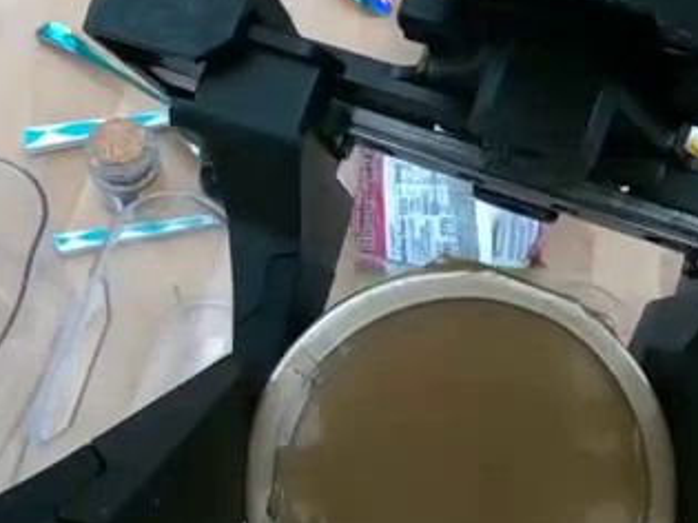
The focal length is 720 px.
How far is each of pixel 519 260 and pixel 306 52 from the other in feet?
1.060

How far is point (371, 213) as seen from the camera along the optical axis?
1.433 feet

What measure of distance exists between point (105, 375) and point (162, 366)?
1.22 inches

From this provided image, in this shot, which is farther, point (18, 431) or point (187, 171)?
point (187, 171)

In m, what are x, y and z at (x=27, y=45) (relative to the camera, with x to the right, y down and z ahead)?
(-0.216, -0.146, 0.487)

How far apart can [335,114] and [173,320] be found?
0.300m

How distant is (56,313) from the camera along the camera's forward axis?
16.29 inches

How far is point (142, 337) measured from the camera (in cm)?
41.3

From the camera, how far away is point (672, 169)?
5.40 inches

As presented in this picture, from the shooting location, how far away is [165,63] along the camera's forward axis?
0.455ft

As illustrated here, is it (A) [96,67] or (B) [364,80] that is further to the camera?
(A) [96,67]

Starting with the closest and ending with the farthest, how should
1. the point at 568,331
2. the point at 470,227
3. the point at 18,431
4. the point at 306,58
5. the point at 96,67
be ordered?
the point at 568,331 < the point at 306,58 < the point at 18,431 < the point at 470,227 < the point at 96,67

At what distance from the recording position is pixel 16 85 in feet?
1.551

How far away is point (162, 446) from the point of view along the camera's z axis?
0.075 meters

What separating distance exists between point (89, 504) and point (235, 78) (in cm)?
8.9

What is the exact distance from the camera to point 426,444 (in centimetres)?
9.3

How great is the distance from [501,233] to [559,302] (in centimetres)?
34.7

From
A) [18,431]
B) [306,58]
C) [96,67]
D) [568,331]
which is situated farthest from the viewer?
[96,67]

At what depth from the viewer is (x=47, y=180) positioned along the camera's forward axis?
44.7cm

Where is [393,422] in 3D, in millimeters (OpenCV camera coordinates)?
(6, 21, 92)

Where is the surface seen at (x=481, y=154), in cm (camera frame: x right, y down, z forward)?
(2.7, -2.2, 14.6)

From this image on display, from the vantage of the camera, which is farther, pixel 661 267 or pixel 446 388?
pixel 661 267

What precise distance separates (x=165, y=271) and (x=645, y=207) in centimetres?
33.8
